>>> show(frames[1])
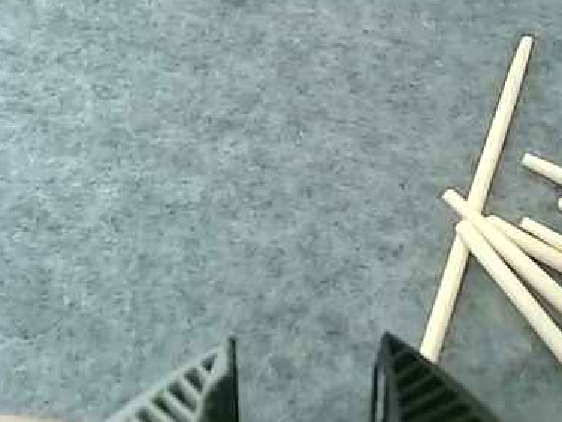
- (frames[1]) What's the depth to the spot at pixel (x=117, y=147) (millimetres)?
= 236
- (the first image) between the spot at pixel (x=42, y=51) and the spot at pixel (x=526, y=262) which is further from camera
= spot at pixel (x=42, y=51)
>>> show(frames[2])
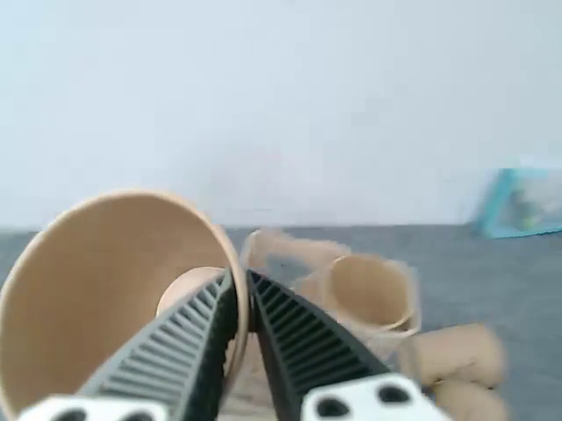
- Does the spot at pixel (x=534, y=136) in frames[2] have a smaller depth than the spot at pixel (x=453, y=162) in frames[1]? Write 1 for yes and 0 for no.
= 0
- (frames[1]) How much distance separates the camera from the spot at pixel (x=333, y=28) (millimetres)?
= 263
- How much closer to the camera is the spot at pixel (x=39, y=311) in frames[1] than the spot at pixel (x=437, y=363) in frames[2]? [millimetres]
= 210
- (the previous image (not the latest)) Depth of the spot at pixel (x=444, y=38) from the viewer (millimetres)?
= 259
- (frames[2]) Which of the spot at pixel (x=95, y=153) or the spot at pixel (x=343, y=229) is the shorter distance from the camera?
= spot at pixel (x=95, y=153)
